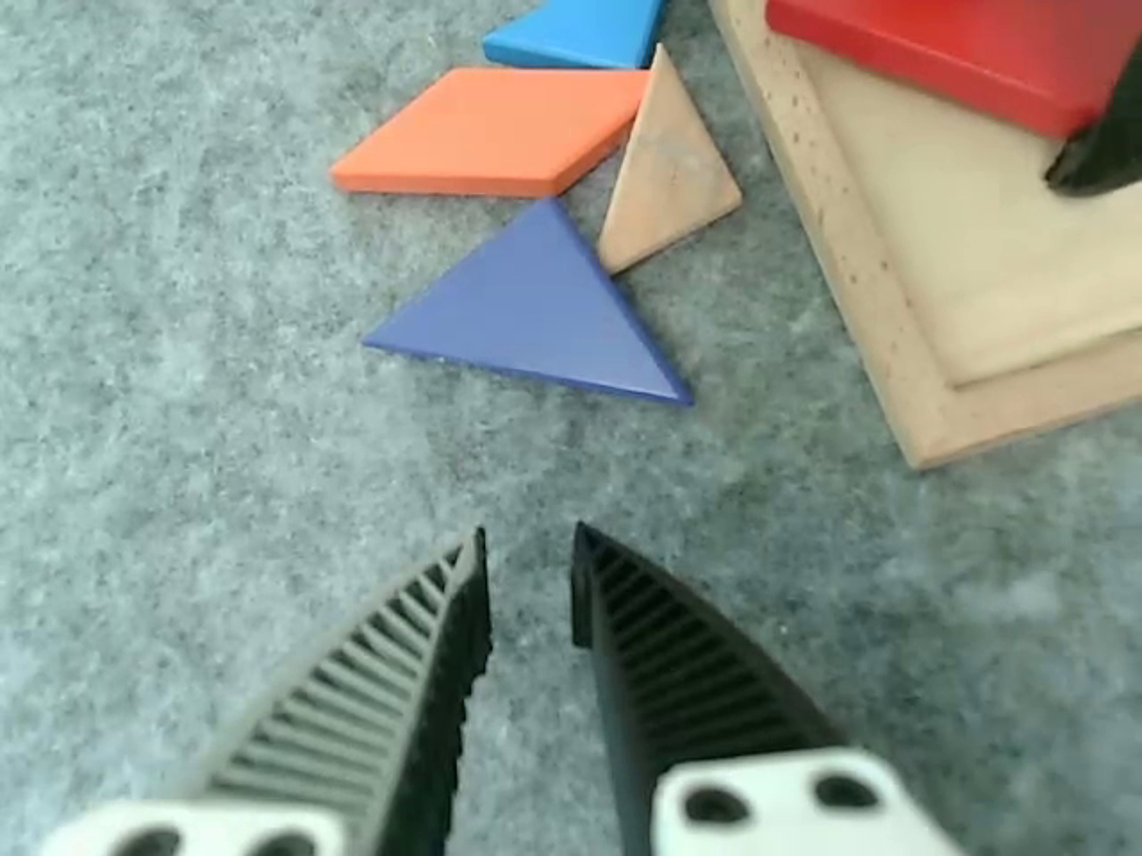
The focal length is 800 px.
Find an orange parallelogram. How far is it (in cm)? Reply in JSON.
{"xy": [484, 131], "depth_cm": 16.9}
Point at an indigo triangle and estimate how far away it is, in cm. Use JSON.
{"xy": [537, 312], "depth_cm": 15.4}
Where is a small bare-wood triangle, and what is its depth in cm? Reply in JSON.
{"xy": [664, 170], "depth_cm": 15.8}
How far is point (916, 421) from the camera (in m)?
0.141
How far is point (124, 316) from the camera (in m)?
0.182
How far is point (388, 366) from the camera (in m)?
0.168
